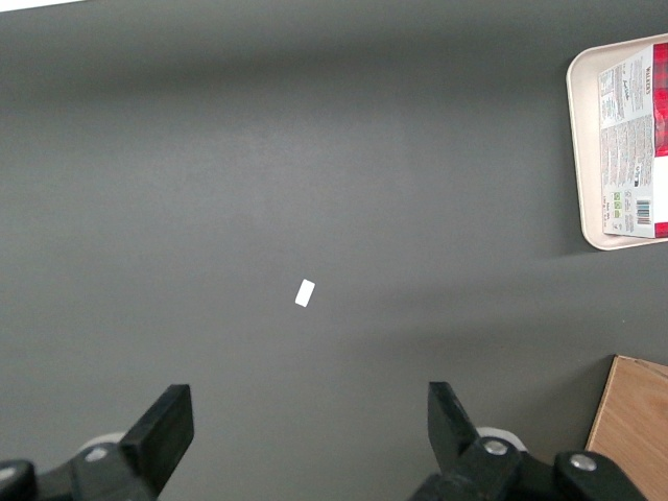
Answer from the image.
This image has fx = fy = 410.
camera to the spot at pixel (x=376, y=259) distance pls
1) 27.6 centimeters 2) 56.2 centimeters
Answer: 2
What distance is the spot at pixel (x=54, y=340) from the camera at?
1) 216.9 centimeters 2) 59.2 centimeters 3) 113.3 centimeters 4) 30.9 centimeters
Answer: 2
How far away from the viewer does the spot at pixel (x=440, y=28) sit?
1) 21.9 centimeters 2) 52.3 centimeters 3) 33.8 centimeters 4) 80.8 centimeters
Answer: 2
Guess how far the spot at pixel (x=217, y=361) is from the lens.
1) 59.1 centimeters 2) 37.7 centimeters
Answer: 1
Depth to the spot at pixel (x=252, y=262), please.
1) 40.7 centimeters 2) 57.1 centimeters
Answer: 2
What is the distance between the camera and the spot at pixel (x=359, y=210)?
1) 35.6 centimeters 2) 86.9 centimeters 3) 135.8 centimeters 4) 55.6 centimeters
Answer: 4
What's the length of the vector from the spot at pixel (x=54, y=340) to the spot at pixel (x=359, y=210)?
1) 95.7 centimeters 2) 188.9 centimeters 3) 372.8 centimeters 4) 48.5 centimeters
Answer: 4
